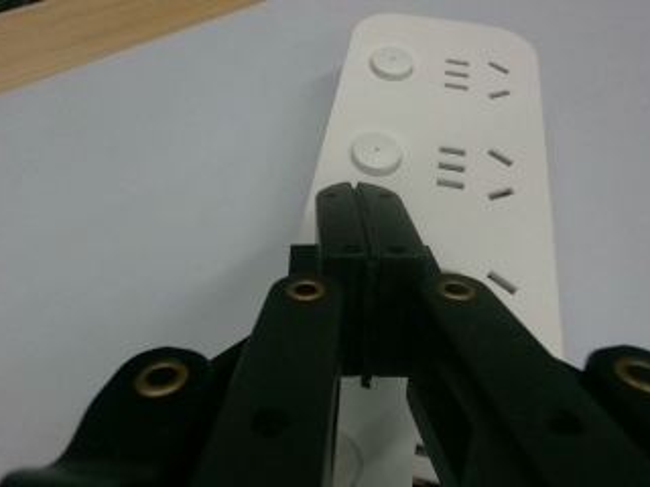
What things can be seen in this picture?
A power strip, a black gripper, a pale surface and a wood-coloured strip
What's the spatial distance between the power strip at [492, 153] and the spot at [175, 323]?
~11.0 cm
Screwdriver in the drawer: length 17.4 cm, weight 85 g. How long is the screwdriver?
The screwdriver is 17.4 cm long.
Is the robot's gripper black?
Yes, the gripper is black.
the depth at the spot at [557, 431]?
~5.2 cm
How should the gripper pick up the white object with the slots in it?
Grip it gently by its long outer sides, keeping the fingers away from the slots and buttons.
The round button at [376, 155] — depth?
~12.9 cm
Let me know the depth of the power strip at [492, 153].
~13.2 cm
